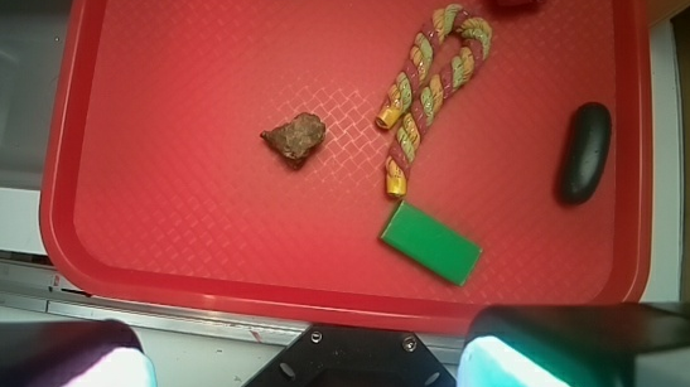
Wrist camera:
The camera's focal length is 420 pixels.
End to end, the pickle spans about 2.7 inches.
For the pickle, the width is 1.0 inches.
